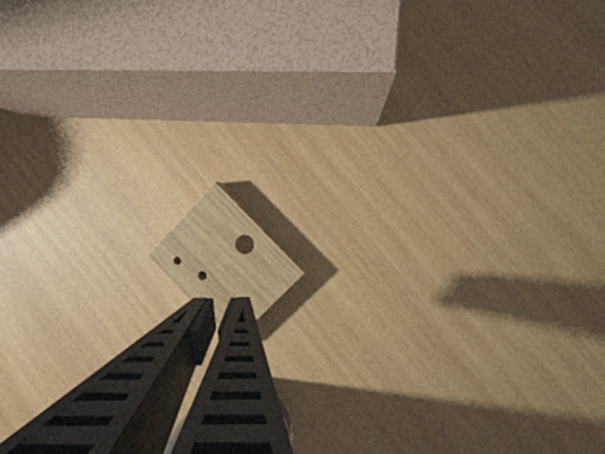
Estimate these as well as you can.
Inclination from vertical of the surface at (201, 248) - 90 degrees
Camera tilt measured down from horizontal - 82 degrees
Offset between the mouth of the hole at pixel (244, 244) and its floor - 0.4 cm
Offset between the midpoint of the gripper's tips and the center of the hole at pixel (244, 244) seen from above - 2.1 cm
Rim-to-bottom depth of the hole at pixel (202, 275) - 0.7 cm
